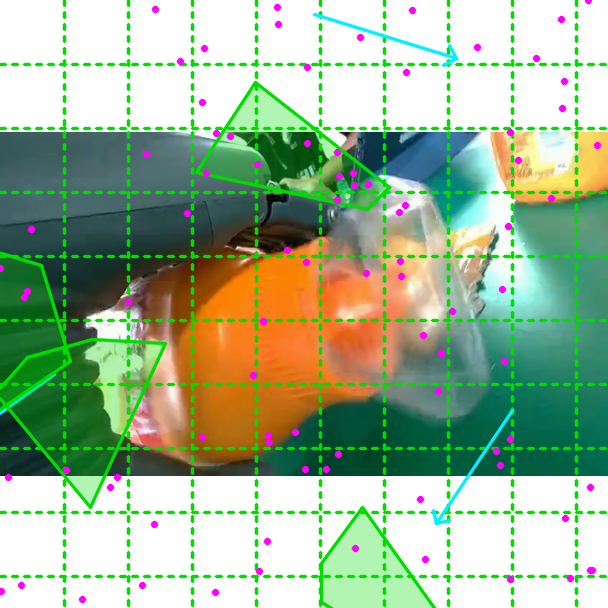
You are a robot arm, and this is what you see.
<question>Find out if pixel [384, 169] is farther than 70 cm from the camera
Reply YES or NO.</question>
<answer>NO</answer>
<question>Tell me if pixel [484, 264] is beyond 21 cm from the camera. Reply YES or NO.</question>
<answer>NO</answer>
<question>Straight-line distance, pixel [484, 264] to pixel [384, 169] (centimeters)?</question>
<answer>~30.9 cm</answer>
